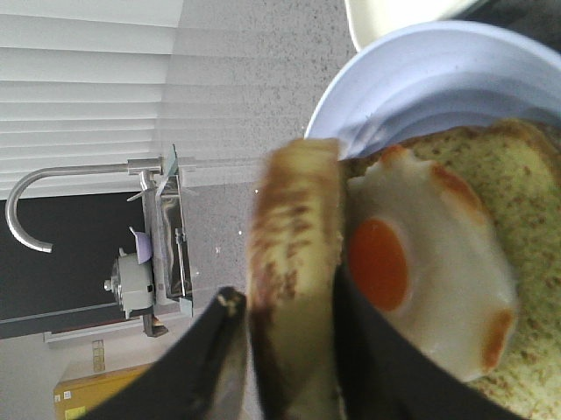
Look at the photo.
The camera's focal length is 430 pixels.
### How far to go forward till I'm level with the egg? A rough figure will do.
Measured along the approach axis, the fingertips are short of the egg by 4 cm.

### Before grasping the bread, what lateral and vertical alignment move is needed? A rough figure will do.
To aim the arm at the bread, jog it 0 cm to the right and 2 cm up.

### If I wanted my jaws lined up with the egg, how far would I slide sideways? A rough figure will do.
The lateral shift required before the jaws line up with the egg is 5 cm to the right.

